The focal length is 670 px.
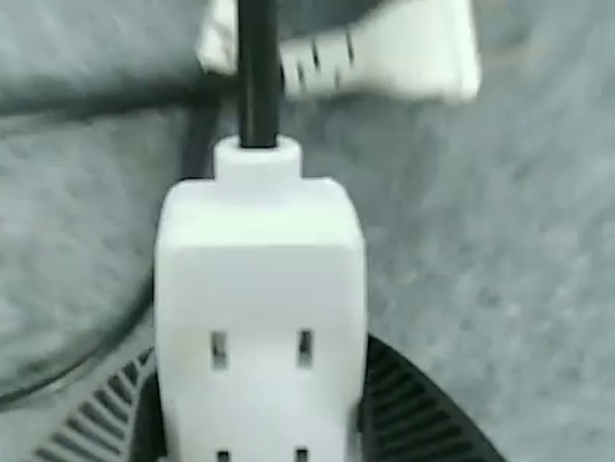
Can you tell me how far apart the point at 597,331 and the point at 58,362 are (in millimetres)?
125

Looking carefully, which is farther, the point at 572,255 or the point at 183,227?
the point at 572,255

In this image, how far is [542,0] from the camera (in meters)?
0.150

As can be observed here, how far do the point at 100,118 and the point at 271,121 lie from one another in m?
0.053

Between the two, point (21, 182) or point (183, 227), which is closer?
point (183, 227)

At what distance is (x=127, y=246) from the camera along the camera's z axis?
0.142 metres

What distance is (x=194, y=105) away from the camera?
5.38 inches

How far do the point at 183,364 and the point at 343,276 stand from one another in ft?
0.089

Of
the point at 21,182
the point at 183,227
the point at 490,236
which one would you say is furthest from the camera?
the point at 490,236

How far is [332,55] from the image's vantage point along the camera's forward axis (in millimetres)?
142

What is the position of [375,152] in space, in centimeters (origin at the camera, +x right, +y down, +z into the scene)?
(1.5, -1.7, 14.9)

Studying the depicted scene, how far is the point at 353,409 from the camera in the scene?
0.105 meters

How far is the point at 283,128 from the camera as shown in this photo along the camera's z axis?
14.4 cm

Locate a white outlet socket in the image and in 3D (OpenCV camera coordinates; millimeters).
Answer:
(262, 279), at (-6, 7, 96)

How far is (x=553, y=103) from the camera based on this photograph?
155 millimetres

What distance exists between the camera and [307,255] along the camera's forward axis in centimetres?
9.5

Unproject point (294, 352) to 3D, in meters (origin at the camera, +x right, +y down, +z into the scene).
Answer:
(-0.002, 0.018, 0.100)

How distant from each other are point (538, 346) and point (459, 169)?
47 millimetres
